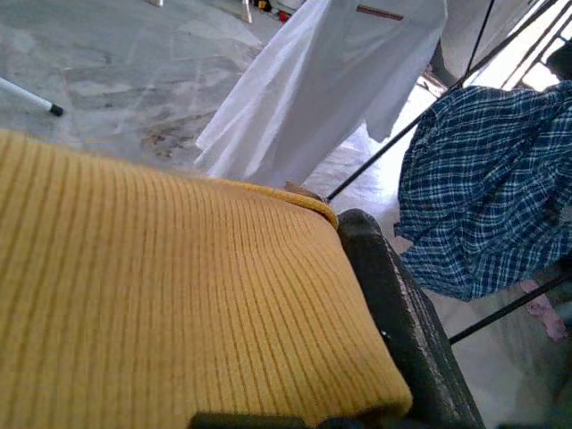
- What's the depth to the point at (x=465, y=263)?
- 50.2 centimeters
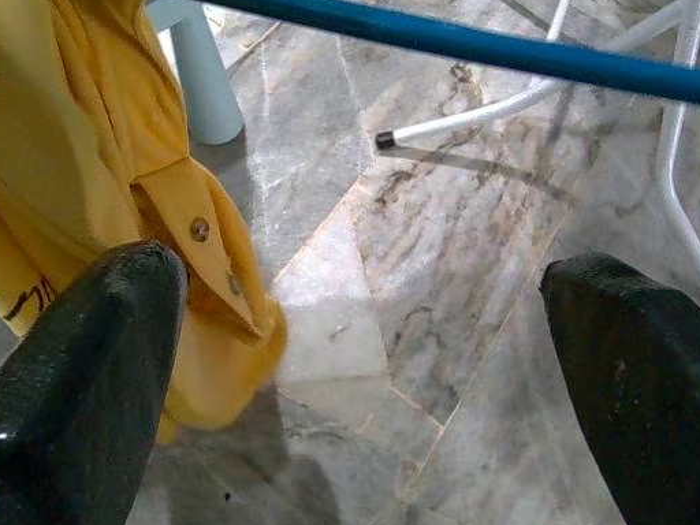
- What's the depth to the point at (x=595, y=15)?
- 109.3 centimeters
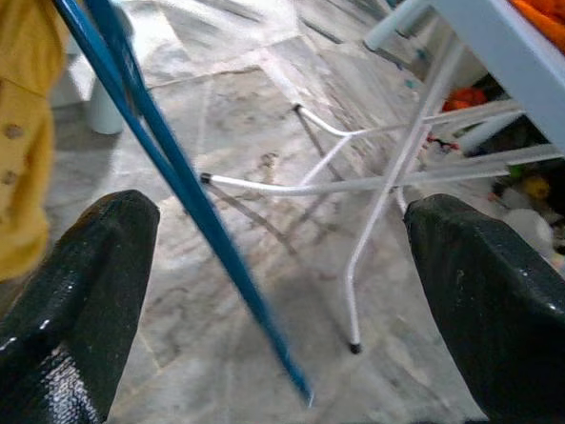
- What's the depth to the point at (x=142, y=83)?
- 15.5 centimeters
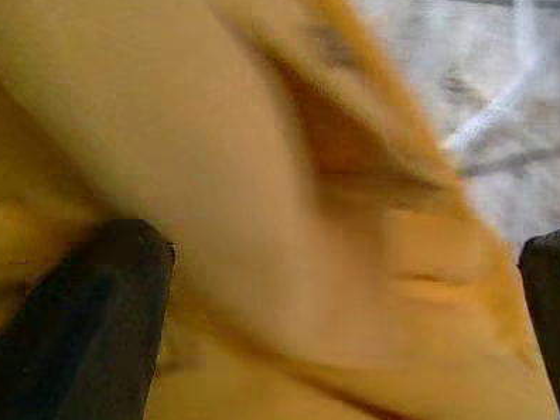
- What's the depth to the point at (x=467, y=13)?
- 103.1 centimeters
